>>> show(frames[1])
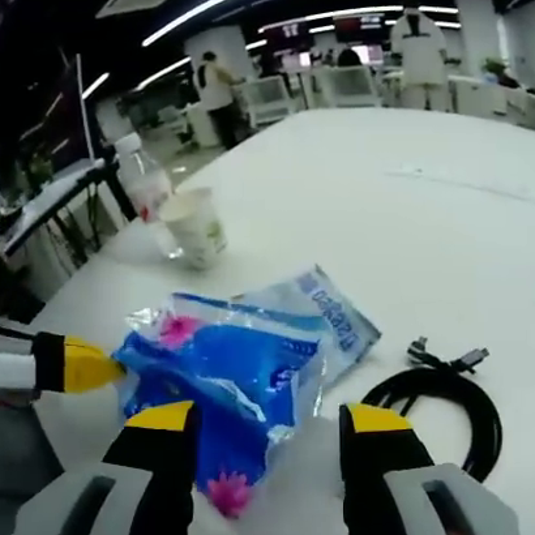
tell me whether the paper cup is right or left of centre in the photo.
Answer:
left
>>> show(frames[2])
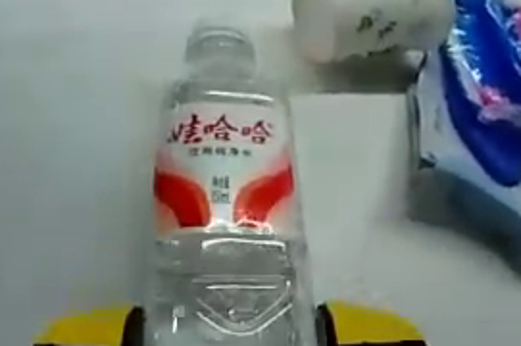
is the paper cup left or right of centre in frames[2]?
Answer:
right
